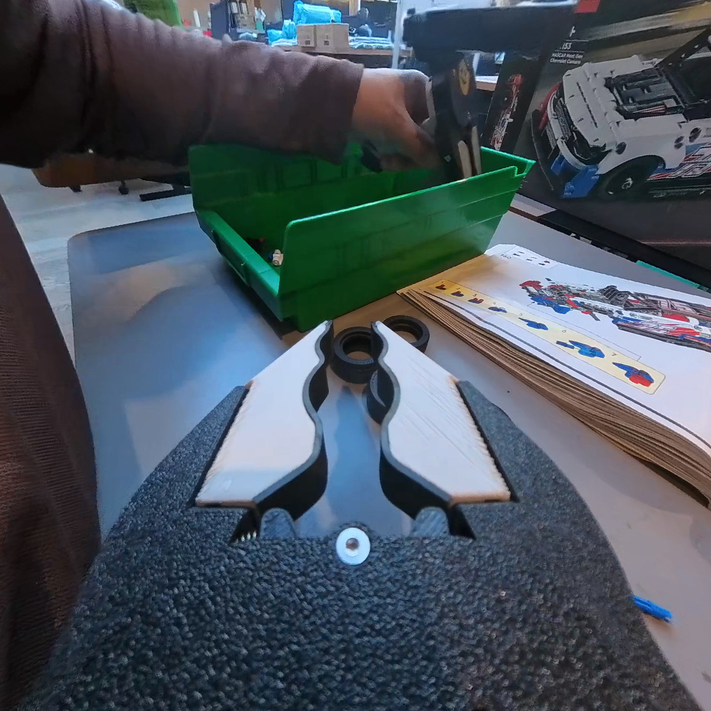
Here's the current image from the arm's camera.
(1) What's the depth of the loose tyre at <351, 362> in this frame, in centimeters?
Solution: 21.5 centimeters
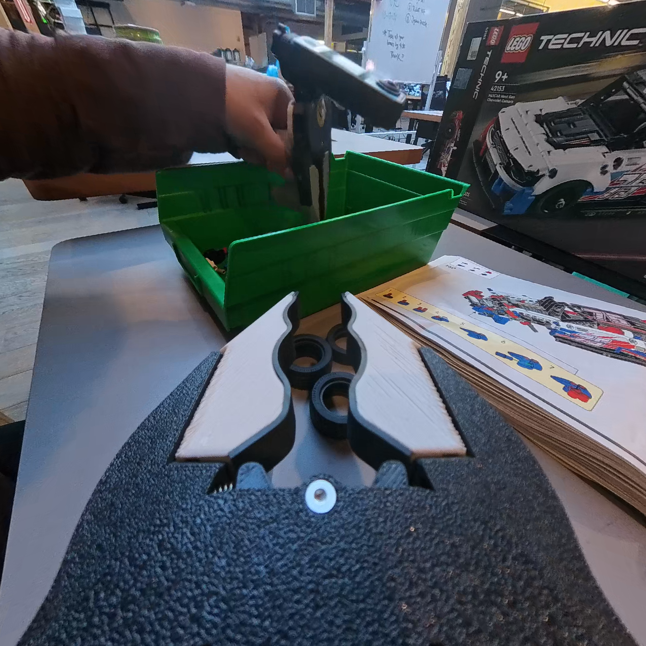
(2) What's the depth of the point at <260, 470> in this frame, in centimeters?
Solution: 5.9 centimeters
